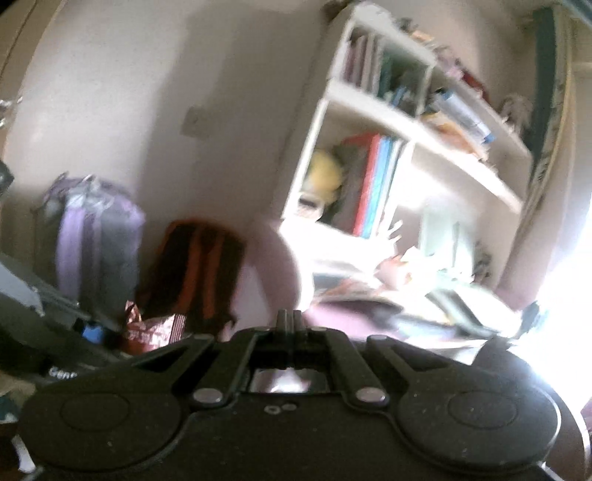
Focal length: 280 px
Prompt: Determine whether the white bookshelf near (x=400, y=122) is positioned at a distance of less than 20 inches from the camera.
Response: no

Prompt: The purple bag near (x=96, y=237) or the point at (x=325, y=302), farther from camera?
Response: the purple bag near (x=96, y=237)

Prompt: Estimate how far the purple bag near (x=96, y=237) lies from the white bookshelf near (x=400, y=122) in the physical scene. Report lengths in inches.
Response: ~34.1 inches

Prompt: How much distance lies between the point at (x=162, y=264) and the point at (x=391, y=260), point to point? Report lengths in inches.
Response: ~25.1 inches

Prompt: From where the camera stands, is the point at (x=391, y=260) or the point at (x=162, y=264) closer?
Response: the point at (x=391, y=260)

